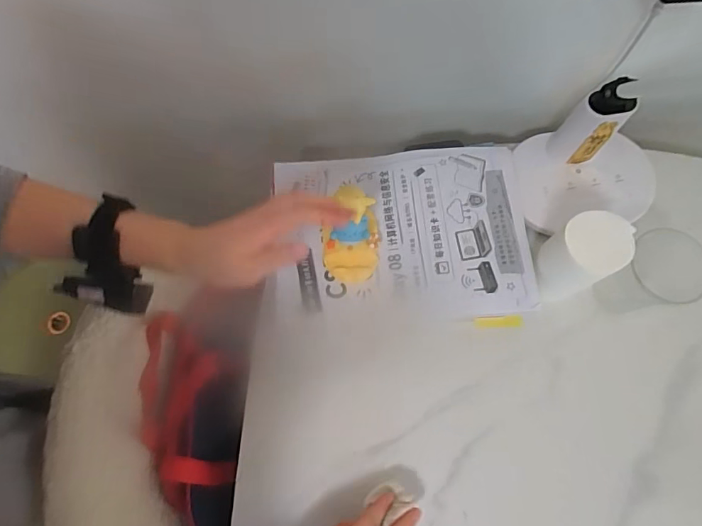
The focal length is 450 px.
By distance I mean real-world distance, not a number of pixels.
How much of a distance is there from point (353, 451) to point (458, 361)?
16.1 centimetres

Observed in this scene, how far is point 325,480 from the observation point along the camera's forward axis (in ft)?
1.667

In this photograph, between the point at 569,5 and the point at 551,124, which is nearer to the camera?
the point at 569,5

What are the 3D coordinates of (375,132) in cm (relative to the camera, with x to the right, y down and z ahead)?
(3.7, -19.3, 66.2)

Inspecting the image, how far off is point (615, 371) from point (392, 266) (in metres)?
0.298

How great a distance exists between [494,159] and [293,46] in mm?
279

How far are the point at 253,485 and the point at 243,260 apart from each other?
0.283m

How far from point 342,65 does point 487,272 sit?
0.310m

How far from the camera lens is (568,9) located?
466 millimetres

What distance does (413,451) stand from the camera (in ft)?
1.685

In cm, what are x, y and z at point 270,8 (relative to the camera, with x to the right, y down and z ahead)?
(-8.7, -27.8, 48.7)

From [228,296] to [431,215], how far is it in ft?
0.848

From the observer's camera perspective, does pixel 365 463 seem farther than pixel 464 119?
No

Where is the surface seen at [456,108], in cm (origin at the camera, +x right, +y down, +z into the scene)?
(14.6, -21.4, 61.6)

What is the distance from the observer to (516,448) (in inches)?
20.11

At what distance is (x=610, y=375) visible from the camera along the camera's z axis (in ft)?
1.762

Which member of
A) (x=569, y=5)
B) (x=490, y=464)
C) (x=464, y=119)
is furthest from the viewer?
(x=464, y=119)

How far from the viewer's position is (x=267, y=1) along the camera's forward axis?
1.568 ft

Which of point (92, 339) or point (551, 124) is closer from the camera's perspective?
point (92, 339)

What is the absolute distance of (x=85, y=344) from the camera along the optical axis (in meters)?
0.461

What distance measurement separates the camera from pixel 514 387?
52.7 centimetres

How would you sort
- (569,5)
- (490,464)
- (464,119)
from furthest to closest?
1. (464,119)
2. (490,464)
3. (569,5)

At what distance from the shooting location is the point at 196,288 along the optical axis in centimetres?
51.9
